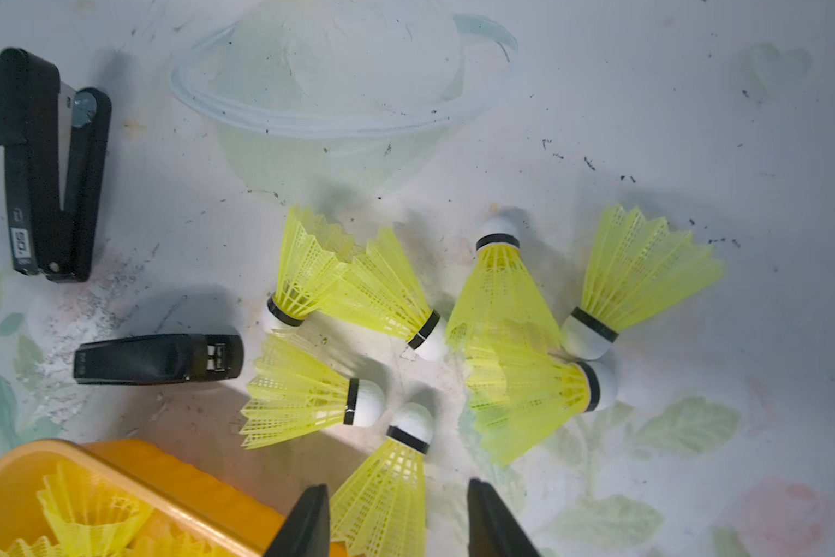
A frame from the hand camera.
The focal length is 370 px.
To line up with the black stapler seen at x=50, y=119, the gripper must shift left.
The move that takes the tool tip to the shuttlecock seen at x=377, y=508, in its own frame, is zero centimetres to the left, eleven centimetres down and seven centimetres forward.
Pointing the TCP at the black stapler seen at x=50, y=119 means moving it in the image up.
